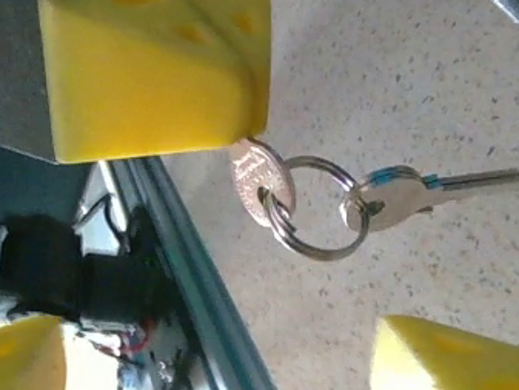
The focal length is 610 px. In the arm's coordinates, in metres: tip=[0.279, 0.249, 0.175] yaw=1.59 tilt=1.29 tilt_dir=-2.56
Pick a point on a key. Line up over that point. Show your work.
Key: at (259, 170)
Where the gripper would land: right of the image
Gap right in the image: about 0.000 m
Gap up in the image: about 0.031 m
Image right, in the arm's axes = (cos(yaw), sin(yaw)) = (cos(1.59), sin(1.59)) = (-0.019, 1.000)
Image up, in the arm's axes = (-sin(yaw), cos(yaw)) = (-1.000, -0.019)
Move = gap right * image right + gap up * image up = 0.000 * (-0.019, 1.000) + 0.031 * (-1.000, -0.019) = (-0.031, -0.001) m
Goal = tip + move = (0.279, 0.249) + (-0.031, -0.001) = (0.248, 0.248) m
Distance to move = sqrt((-0.031)^2 + (-0.001)^2) = 0.031 m
Lined up to begin with (within 0.02 m)? 0.031 >= 0.02, so no
